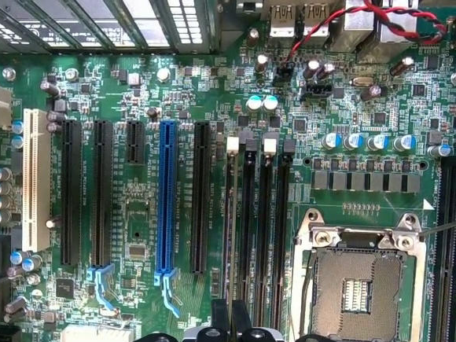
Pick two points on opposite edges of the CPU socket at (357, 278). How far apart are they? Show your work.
Real span ~ 7.8 cm
Endpoints: (292, 275), (424, 282)
Span in pixels = sqrt((424 - 292)**2 + (282 - 275)**2) = 132 px
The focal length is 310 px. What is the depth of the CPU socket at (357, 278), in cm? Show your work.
Distance = focal length * real span / span in pixels = 310 * 7.8 / 132 = 18.3 cm
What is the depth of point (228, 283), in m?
0.192
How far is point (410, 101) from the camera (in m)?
0.180
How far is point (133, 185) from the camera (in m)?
0.196
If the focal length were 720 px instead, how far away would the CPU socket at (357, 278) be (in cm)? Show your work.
Distance = focal length * real span / span in pixels = 720 * 7.8 / 132 = 42.5 cm
